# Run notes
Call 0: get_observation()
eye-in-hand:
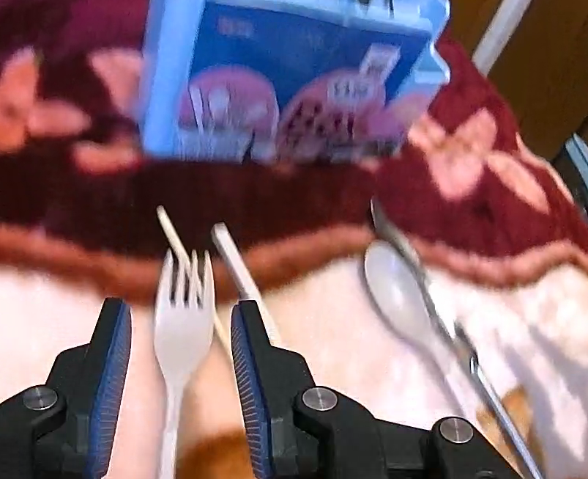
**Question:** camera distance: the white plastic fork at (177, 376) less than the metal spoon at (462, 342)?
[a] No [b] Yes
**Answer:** [b]

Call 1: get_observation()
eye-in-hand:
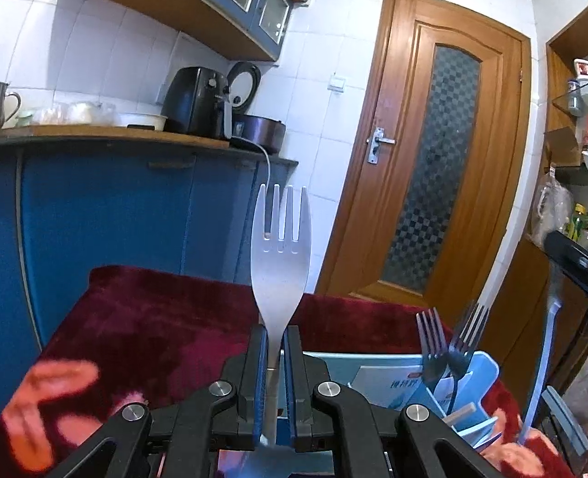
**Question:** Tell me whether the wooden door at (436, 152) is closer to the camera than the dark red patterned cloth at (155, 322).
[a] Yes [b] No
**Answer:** [b]

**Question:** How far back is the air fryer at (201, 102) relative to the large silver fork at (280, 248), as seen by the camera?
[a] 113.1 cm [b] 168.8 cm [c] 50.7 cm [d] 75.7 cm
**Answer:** [d]

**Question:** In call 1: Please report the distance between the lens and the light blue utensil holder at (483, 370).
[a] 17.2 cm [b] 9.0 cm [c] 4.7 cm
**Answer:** [a]

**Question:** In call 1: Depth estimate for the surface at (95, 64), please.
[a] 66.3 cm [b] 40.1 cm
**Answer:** [a]

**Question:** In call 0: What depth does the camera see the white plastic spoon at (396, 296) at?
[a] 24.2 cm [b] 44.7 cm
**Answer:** [a]

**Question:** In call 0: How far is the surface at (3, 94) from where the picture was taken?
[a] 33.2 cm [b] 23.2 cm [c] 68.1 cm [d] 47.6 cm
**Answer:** [b]

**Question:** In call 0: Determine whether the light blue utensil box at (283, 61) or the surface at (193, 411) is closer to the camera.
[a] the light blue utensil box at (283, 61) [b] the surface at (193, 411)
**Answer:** [b]

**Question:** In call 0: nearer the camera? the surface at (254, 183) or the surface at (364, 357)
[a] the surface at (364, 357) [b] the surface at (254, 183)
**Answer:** [a]

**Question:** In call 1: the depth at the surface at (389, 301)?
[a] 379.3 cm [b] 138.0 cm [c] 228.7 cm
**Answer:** [b]

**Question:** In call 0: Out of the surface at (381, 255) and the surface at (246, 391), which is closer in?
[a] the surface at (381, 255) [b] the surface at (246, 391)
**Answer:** [b]

